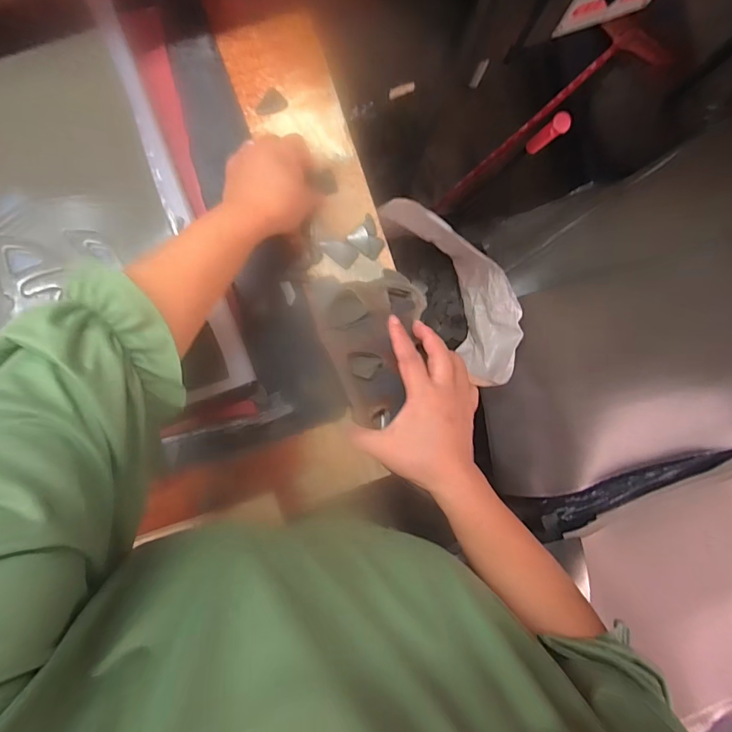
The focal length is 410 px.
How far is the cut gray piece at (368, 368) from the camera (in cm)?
39.0
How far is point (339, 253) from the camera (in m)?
0.435
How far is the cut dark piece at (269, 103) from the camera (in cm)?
42.8
